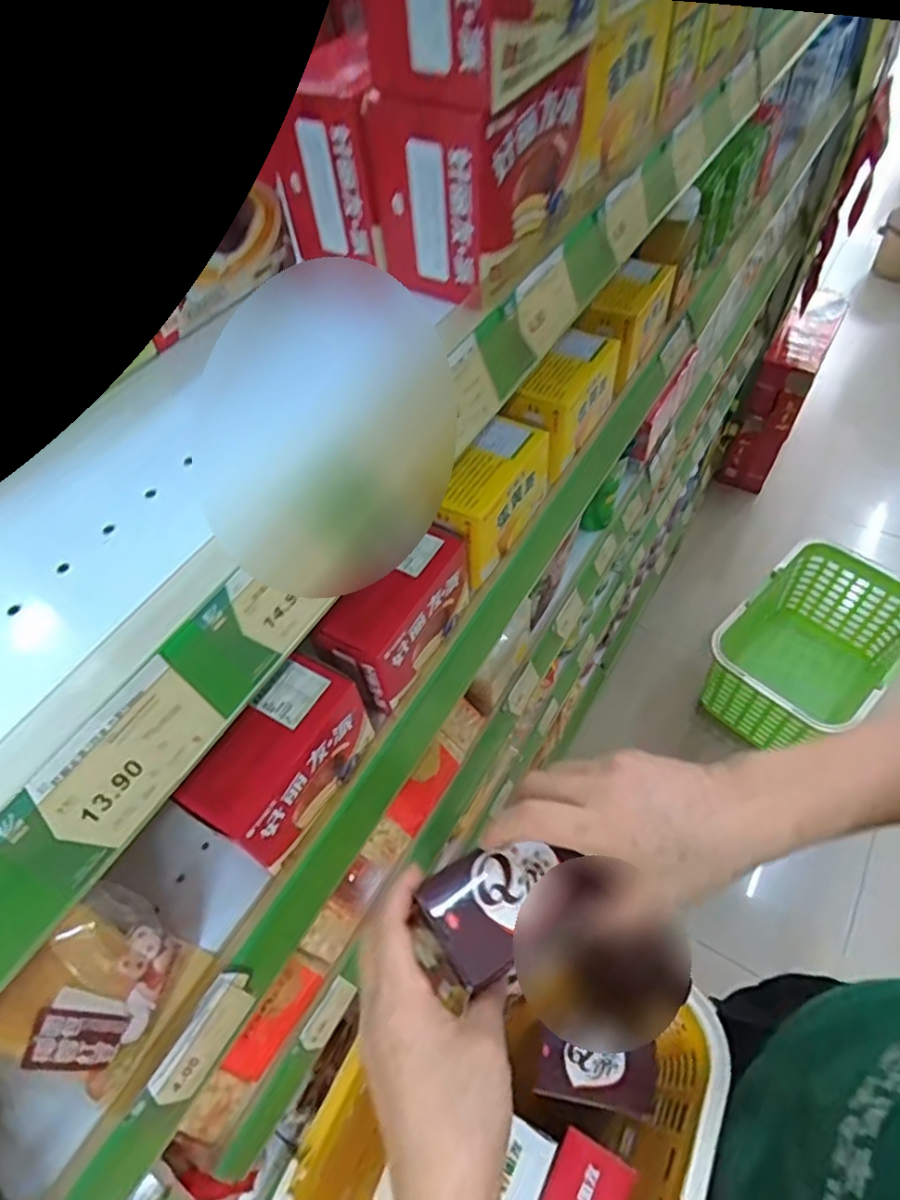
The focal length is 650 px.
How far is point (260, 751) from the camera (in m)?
0.366
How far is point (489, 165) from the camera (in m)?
0.299
